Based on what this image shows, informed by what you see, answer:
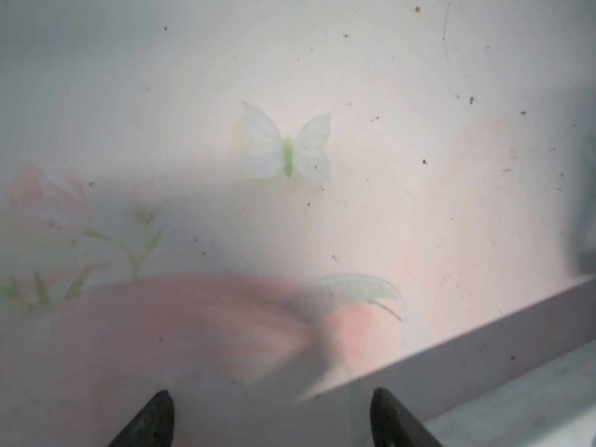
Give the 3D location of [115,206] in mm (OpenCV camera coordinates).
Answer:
(-67, -6, 93)

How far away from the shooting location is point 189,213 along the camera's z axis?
0.330ft

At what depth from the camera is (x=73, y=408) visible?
3.06 inches

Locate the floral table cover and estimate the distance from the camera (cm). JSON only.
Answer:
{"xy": [353, 108], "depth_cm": 12.9}

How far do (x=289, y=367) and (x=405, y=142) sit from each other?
10.8 cm

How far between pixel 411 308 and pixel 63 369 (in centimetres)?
13.3

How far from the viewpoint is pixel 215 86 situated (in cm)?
11.2

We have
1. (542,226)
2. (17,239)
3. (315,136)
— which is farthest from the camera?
(542,226)

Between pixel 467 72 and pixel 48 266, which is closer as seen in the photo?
pixel 48 266

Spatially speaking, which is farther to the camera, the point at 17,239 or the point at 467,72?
the point at 467,72

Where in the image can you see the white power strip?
(562, 399)

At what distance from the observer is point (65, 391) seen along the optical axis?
0.257 ft

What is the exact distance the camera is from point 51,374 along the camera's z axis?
0.256ft

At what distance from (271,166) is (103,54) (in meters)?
0.076

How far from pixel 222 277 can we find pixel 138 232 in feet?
0.113

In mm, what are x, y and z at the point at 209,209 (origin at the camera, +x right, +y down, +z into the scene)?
(-35, -5, 103)

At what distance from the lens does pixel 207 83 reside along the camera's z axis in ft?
0.363

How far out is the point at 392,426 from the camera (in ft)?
0.246

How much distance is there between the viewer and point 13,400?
0.074 metres
